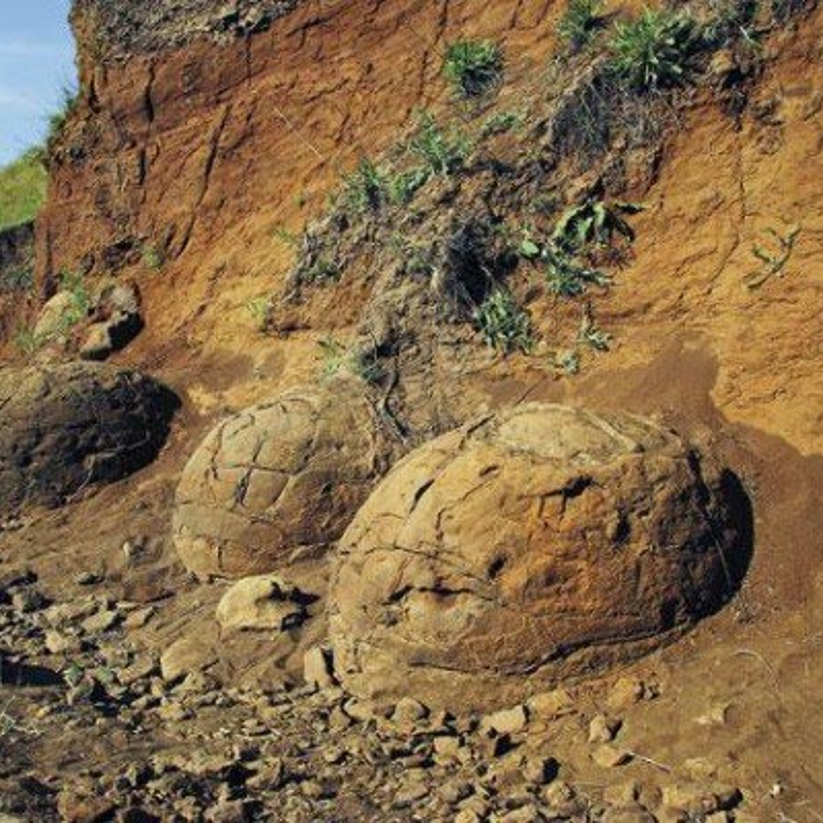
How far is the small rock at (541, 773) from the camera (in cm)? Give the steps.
Edges: (523, 771), (558, 771)
True size ~ 13.0 cm
Size in pixels = 558 - 523 = 35 px
Focal length ~ 1100 px
Depth = focal length * true size / size in pixels = 1100 * 13.0 / 35 = 408.6 cm
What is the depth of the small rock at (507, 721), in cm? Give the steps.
Edges: (482, 727), (527, 714)
True size ~ 18.6 cm
Size in pixels = sqrt((527 - 482)**2 + (727 - 714)**2) = 47 px
Depth = focal length * true size / size in pixels = 1100 * 18.6 / 47 = 435.3 cm
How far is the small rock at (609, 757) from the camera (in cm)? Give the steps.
Edges: (592, 751), (627, 763)
True size ~ 13.6 cm
Size in pixels = sqrt((627 - 592)**2 + (763 - 751)**2) = 37 px
Depth = focal length * true size / size in pixels = 1100 * 13.6 / 37 = 404.3 cm
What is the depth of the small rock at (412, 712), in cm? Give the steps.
Edges: (392, 712), (428, 712)
True size ~ 14.7 cm
Size in pixels = 428 - 392 = 36 px
Depth = focal length * true size / size in pixels = 1100 * 14.7 / 36 = 449.2 cm
